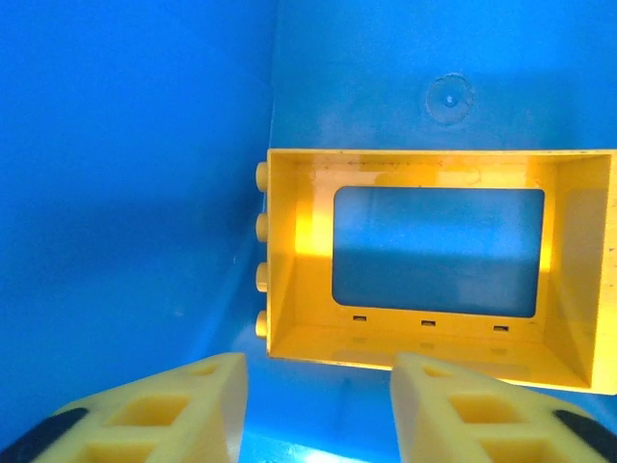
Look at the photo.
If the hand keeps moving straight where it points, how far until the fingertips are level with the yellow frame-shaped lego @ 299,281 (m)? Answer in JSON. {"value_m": 0.051}
